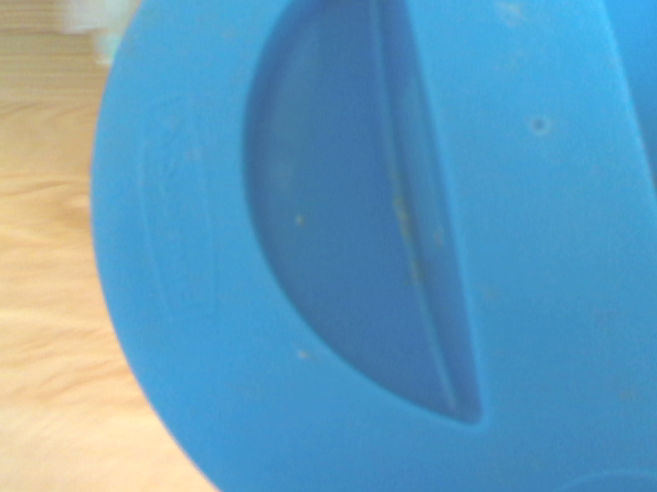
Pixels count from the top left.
> distance from camera to the spot at pixel (x=0, y=140)?
43.1 cm.
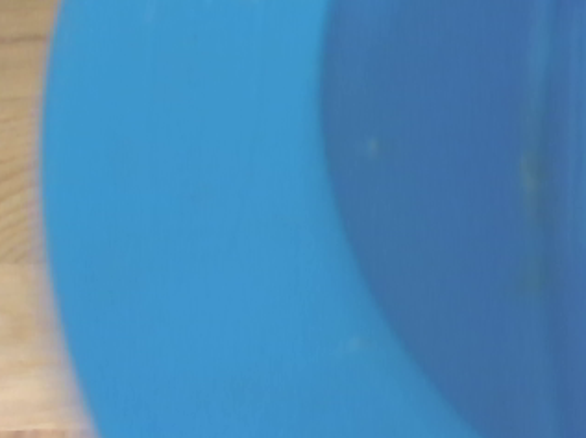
> distance from camera to the spot at pixel (x=2, y=23)?
36.0 cm.
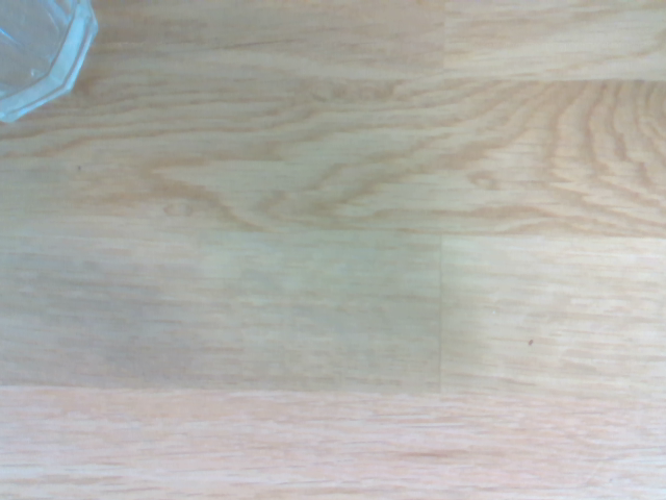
> distance from camera to the spot at pixel (x=83, y=232)?
20.6 cm.
